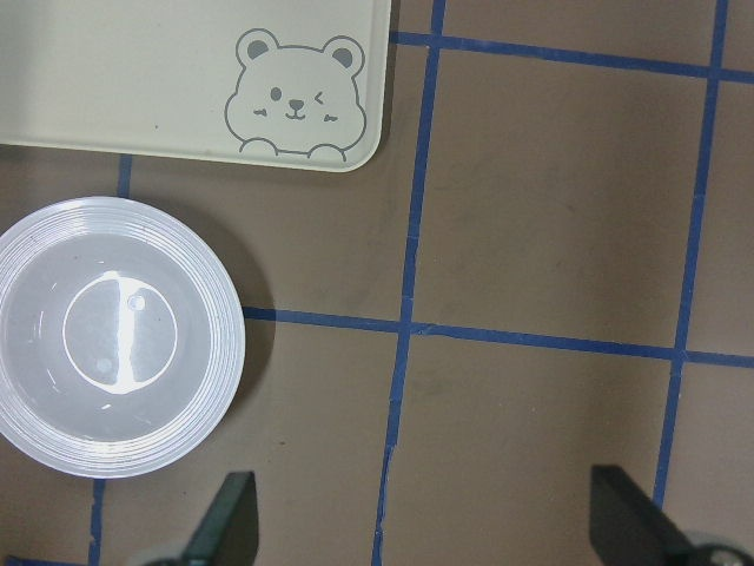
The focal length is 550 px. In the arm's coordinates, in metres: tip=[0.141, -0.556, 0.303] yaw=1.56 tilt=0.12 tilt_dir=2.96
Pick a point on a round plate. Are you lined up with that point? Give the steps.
Round plate: at (124, 342)
Where the gripper would land: (388, 353)
Gap right in the picture: about -0.220 m
Gap up in the picture: about 0.015 m
Picture right, in the arm's axes = (cos(yaw), sin(yaw)) = (cos(1.56), sin(1.56)) = (0.011, 1.000)
Picture up, in the arm's axes = (-sin(yaw), cos(yaw)) = (-1.000, 0.011)
Move = gap right * picture right + gap up * picture up = -0.220 * (0.011, 1.000) + 0.015 * (-1.000, 0.011) = (-0.017, -0.220) m
New position = tip + move = (0.141, -0.556) + (-0.017, -0.220) = (0.124, -0.776) m
Distance to move = sqrt((-0.017)^2 + (-0.220)^2) = 0.221 m
Lined up (within 0.02 m)? 0.221 >= 0.02, so no
